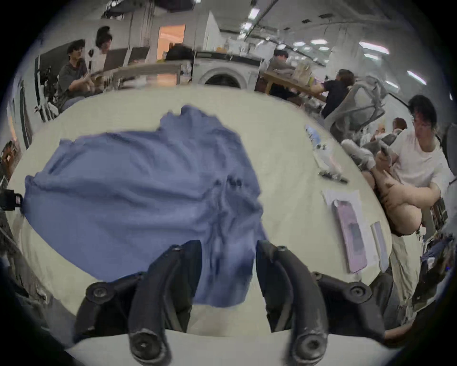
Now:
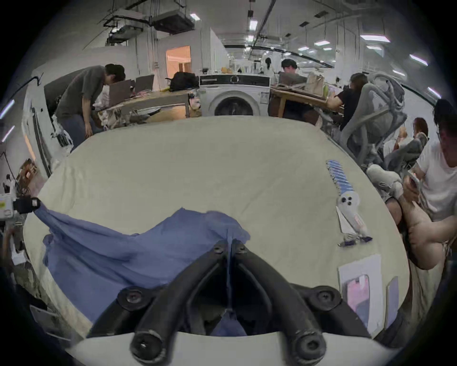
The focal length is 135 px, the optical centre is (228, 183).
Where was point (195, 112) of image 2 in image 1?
[185, 83]
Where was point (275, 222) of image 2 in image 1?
[262, 152]
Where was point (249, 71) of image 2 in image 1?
[242, 52]
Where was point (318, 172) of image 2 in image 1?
[297, 133]
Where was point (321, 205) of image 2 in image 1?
[300, 151]
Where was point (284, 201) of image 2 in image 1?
[269, 142]
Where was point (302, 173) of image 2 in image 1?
[283, 130]
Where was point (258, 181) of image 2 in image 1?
[247, 127]
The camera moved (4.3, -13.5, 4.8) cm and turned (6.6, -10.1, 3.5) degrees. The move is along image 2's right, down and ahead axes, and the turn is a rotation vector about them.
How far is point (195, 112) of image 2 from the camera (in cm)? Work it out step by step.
In image 1: (185, 83)
Lens distortion: too large to triangulate
Depth ~ 109.9 cm
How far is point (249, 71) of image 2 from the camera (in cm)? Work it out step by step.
In image 1: (242, 52)
Lens distortion: too large to triangulate
Depth ~ 99.5 cm
